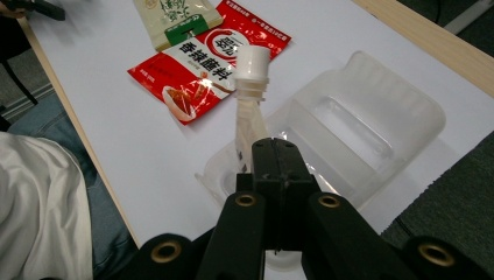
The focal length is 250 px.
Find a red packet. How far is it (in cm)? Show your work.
Location: (185, 75)
Endpoints: (158, 97), (263, 21)
Apparent size = √((263 - 158)² + (97 - 21)²) = 130 px
Physical size ≈ 22.2 cm
Distance = focal length · physical size / apparent size = 250 · 22.2 / 130 = 42.7 cm
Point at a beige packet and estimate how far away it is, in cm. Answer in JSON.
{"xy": [177, 20], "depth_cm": 46.4}
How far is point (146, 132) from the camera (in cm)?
37.6
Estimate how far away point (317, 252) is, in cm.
6.8
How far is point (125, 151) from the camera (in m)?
0.367
